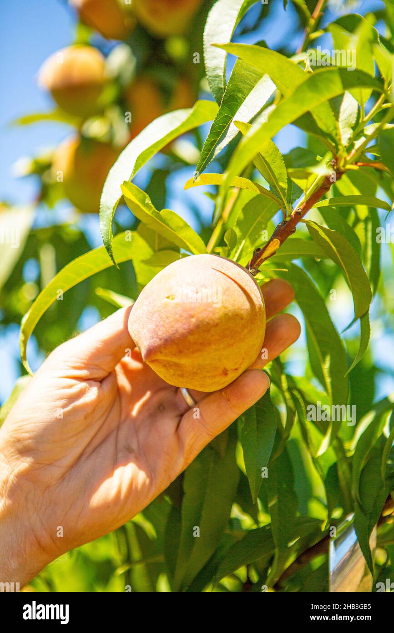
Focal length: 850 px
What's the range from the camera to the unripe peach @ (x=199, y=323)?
around 0.430 metres
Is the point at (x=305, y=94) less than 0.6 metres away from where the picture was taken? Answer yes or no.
yes
